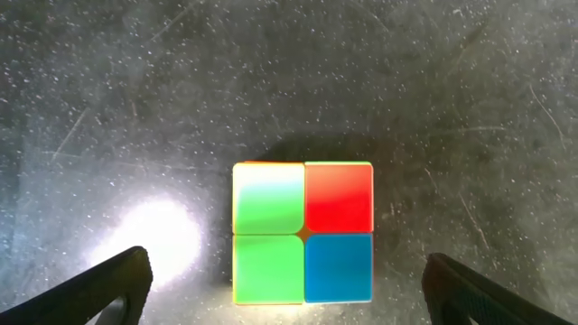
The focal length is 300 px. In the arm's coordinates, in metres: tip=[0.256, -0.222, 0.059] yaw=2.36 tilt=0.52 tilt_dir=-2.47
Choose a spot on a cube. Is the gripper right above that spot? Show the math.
Cube: at (302, 232)
Going straight down, the gripper lands at: (287, 253)
Error right in the image ≈ 0.005 m
Error up in the image ≈ 0.008 m
Image right, in the arm's axes = (cos(yaw), sin(yaw)) = (cos(2.36), sin(2.36)) = (-0.710, 0.704)
Image up, in the arm's axes = (-sin(yaw), cos(yaw)) = (-0.704, -0.710)
Move = error right × image right + error up × image up = 0.005 × (-0.710, 0.704) + 0.008 × (-0.704, -0.710) = (-0.009, -0.002) m
New position = tip + move = (0.256, -0.222) + (-0.009, -0.002) = (0.247, -0.224) m
Distance to move = √((-0.009)² + (-0.002)²) = 0.009 m
Lined up (within 0.02 m)? 0.009 < 0.02, so yes
